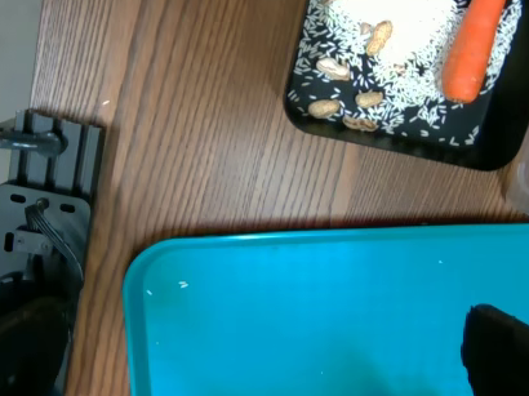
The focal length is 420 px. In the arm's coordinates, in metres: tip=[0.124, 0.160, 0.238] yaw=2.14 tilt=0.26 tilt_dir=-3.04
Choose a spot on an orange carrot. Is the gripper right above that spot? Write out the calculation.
Orange carrot: pixel (466, 63)
Going straight down, the gripper lands at: (228, 145)
Offset right in the picture ≈ 0.175 m
Offset up in the picture ≈ 0.065 m
Picture right, in the arm's axes = (cos(yaw), sin(yaw)) = (cos(2.14), sin(2.14)) = (-0.539, 0.842)
Picture up, in the arm's axes = (-sin(yaw), cos(yaw)) = (-0.842, -0.539)
Move = offset right · picture right + offset up · picture up = 0.175 · (-0.539, 0.842) + 0.065 · (-0.842, -0.539) = (-0.149, 0.112) m
Target = tip + move = (0.124, 0.160) + (-0.149, 0.112) = (-0.025, 0.272) m
Distance to move = √((-0.149)² + 0.112²) = 0.186 m
Lined up (within 0.02 m)? 0.186 ≥ 0.02, so no
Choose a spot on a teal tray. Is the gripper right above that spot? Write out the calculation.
Teal tray: pixel (297, 317)
Going straight down, the gripper lands at: (228, 145)
Offset right in the picture ≈ 0.059 m
Offset up in the picture ≈ -0.158 m
Picture right, in the arm's axes = (cos(yaw), sin(yaw)) = (cos(2.14), sin(2.14)) = (-0.539, 0.842)
Picture up, in the arm's axes = (-sin(yaw), cos(yaw)) = (-0.842, -0.539)
Move = offset right · picture right + offset up · picture up = 0.059 · (-0.539, 0.842) + (-0.158) · (-0.842, -0.539) = (0.101, 0.135) m
Target = tip + move = (0.124, 0.160) + (0.101, 0.135) = (0.225, 0.295) m
Distance to move = √(0.101² + 0.135²) = 0.169 m
Lined up (within 0.02 m)? 0.169 ≥ 0.02, so no
